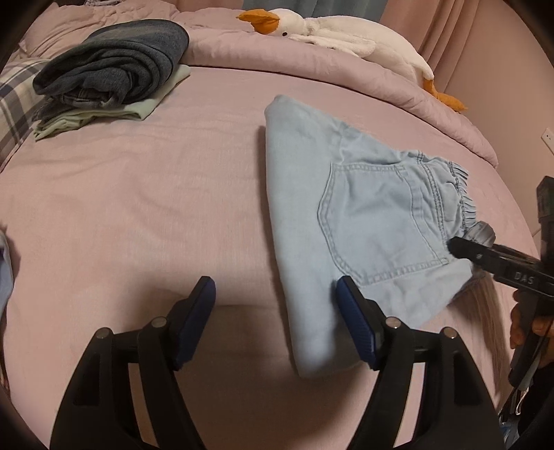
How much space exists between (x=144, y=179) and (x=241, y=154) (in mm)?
86

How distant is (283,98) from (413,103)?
18.74 inches

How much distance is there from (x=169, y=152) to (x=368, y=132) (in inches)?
10.39

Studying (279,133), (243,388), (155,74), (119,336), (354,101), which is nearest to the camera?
(119,336)

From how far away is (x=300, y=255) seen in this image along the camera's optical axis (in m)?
0.111

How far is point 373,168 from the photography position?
0.542ft

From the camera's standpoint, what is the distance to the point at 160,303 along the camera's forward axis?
9.6cm

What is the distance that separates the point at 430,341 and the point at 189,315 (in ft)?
0.330

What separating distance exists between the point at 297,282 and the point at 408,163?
16.4cm

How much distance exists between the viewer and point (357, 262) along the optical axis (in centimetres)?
12.3

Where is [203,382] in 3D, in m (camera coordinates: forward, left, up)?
(0.079, 0.037, -0.079)

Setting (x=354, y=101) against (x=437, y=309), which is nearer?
(x=437, y=309)

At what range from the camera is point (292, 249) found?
0.367ft

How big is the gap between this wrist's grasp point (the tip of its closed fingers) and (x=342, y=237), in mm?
50

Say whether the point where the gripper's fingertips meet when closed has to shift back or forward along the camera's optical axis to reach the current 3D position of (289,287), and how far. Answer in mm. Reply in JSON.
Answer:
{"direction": "back", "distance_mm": 26}

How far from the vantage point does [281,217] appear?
0.120 metres

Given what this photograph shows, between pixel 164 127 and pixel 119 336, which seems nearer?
pixel 119 336

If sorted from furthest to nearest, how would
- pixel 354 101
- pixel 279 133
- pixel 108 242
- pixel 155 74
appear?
1. pixel 354 101
2. pixel 155 74
3. pixel 279 133
4. pixel 108 242

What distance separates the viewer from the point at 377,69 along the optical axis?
1.256 ft

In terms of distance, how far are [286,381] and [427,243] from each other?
0.475ft

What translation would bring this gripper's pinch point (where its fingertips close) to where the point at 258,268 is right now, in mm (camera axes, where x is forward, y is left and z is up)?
(-8, 11, 10)

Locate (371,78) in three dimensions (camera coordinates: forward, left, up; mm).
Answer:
(366, -215, 338)

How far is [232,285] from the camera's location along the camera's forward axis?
113mm

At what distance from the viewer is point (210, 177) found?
0.509ft

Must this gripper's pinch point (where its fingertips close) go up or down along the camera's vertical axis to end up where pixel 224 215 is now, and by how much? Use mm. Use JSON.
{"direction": "up", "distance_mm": 41}

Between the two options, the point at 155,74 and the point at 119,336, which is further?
the point at 155,74

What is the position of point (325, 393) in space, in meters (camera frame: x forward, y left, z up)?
(0.086, -0.026, -0.092)
